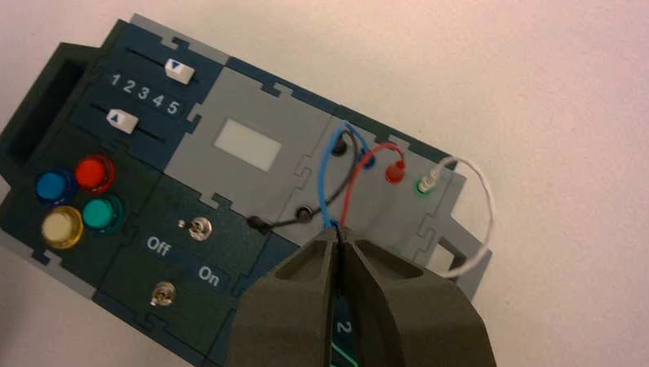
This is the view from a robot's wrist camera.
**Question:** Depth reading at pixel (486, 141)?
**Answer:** 336 millimeters

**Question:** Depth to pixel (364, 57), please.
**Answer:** 359 millimeters

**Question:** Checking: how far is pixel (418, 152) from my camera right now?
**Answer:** 252 millimeters

